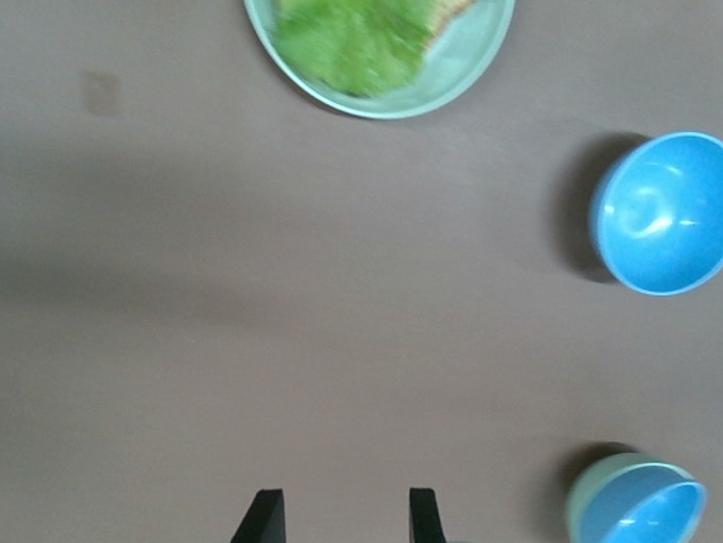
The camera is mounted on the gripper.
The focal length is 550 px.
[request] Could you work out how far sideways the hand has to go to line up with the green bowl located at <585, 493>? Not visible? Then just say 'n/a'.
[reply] Right 8.3 inches.
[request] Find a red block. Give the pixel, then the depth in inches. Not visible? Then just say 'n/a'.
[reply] n/a
